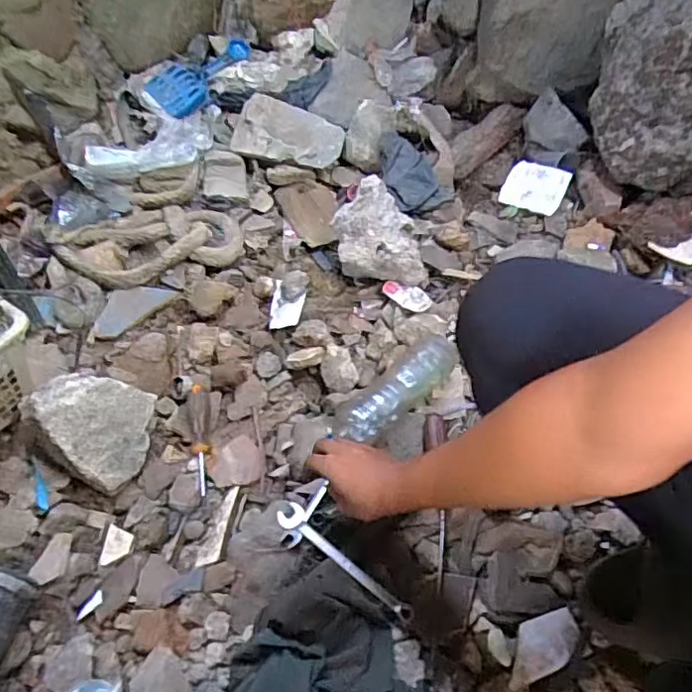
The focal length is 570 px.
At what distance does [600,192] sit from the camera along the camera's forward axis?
942 mm

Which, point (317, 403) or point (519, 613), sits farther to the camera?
point (317, 403)

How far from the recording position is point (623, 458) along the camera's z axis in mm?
332

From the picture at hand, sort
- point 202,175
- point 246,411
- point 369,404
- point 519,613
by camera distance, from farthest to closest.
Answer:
point 202,175, point 246,411, point 369,404, point 519,613

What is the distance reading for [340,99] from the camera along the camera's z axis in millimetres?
1083

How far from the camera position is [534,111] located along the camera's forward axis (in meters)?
1.05

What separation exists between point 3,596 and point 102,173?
0.66 m

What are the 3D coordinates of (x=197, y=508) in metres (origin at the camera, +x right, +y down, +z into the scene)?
(-0.188, 0.206, 0.730)

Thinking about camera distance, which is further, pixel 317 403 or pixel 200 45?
pixel 200 45

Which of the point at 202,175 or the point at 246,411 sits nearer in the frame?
the point at 246,411

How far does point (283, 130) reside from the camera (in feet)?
3.37

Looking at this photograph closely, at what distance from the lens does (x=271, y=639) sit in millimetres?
599

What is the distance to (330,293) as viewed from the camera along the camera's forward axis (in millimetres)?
913

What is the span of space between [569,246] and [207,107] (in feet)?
2.27

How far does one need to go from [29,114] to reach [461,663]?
100.8 cm

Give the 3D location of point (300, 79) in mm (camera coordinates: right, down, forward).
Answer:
(-87, -511, 1102)

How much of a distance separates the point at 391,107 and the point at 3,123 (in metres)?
0.65

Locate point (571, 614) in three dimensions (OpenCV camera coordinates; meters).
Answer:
(0.245, 0.292, 0.624)

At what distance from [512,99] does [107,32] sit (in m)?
0.72

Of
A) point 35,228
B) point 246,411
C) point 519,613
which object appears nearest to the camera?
point 519,613

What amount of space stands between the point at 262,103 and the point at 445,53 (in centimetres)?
38.3

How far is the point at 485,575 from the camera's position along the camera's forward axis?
0.66 m

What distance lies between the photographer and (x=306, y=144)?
102.8 cm
